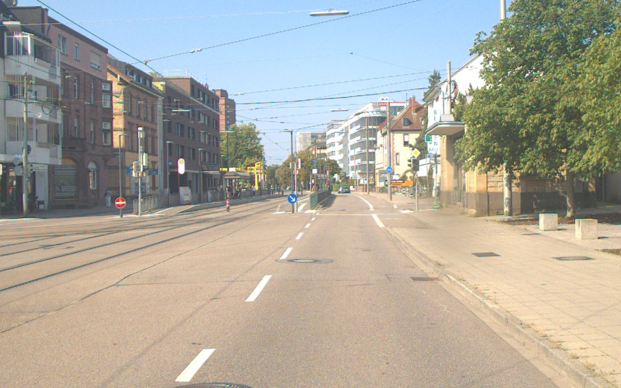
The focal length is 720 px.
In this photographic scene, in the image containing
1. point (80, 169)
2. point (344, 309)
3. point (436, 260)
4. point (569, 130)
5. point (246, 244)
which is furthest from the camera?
point (80, 169)

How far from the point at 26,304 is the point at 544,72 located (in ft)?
66.4

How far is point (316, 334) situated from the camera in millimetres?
7739

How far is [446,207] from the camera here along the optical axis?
4111 centimetres

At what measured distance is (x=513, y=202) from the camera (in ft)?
106

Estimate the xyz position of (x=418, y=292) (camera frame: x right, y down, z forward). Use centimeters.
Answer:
(166, 145, 1101)

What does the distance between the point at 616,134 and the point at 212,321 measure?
37.5ft

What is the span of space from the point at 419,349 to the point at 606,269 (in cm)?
641

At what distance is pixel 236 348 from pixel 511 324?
317 cm

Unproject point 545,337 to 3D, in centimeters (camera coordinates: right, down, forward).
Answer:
(231, 135, 696)

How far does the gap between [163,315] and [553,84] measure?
63.7 feet

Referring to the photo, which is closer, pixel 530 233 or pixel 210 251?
pixel 210 251

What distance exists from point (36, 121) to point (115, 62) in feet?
95.8

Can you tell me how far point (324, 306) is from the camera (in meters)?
9.54

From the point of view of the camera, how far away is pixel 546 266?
12801 millimetres

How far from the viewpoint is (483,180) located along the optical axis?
32.3 m

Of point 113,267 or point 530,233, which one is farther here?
point 530,233

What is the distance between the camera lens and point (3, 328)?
894 cm

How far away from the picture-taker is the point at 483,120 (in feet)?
83.4

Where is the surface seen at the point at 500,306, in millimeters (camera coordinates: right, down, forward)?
(2370, 1343, 8862)

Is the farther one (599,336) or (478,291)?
(478,291)

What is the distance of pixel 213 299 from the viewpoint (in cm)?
1060

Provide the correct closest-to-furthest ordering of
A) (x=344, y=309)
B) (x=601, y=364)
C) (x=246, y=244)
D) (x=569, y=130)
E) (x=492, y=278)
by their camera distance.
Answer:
(x=601, y=364) < (x=344, y=309) < (x=492, y=278) < (x=246, y=244) < (x=569, y=130)
